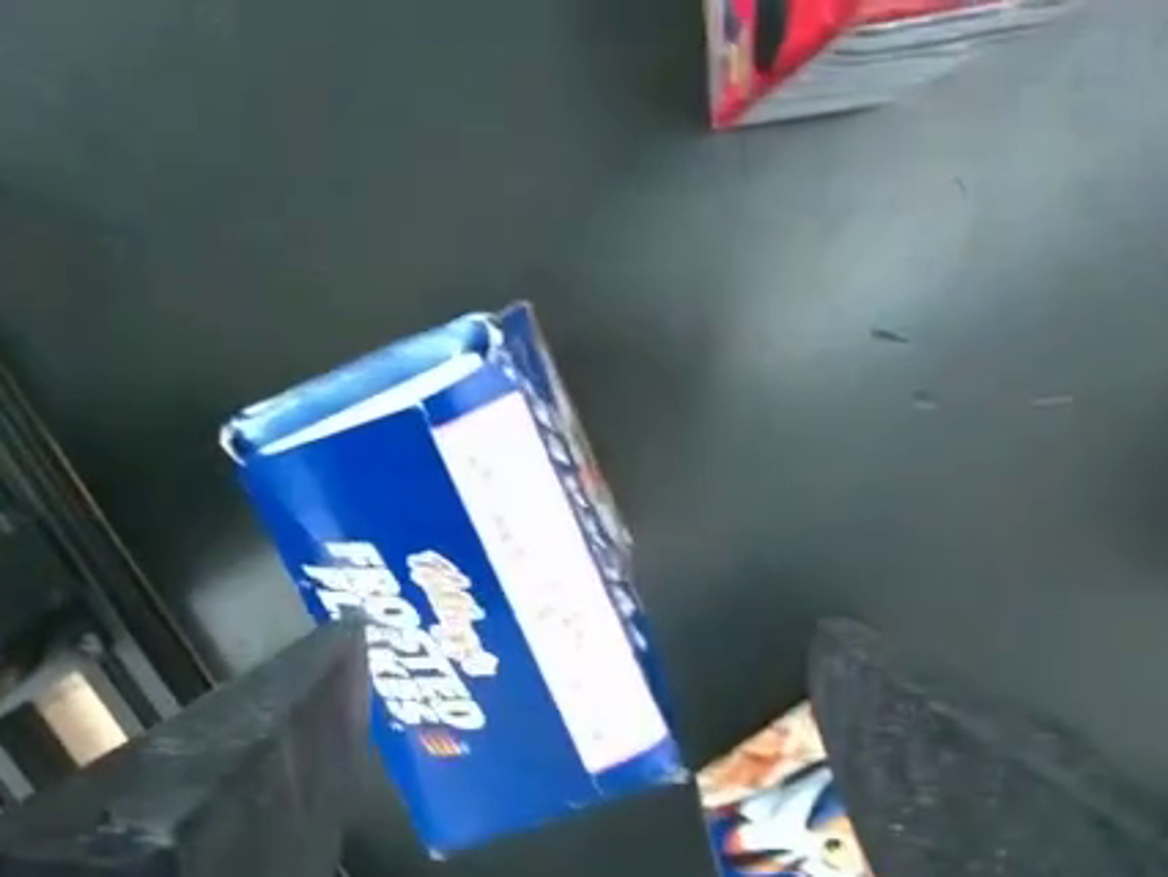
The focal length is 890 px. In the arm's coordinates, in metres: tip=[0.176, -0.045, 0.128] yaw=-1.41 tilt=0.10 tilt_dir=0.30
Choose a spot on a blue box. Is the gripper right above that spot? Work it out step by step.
Blue box: at (448, 618)
Going straight down, the gripper lands at: (586, 609)
Error right in the picture ≈ -0.019 m
Error up in the picture ≈ -0.001 m
Picture right, in the arm's axes = (cos(yaw), sin(yaw)) = (cos(-1.41), sin(-1.41)) = (0.160, -0.987)
Picture up, in the arm's axes = (-sin(yaw), cos(yaw)) = (0.987, 0.160)
Move = error right · picture right + error up · picture up = -0.019 · (0.160, -0.987) + (-0.001) · (0.987, 0.160) = (-0.004, 0.019) m
Goal = tip + move = (0.176, -0.045) + (-0.004, 0.019) = (0.172, -0.026) m
Distance to move = √((-0.004)² + 0.019²) = 0.019 m
Lined up (within 0.02 m)? 0.019 < 0.02, so yes
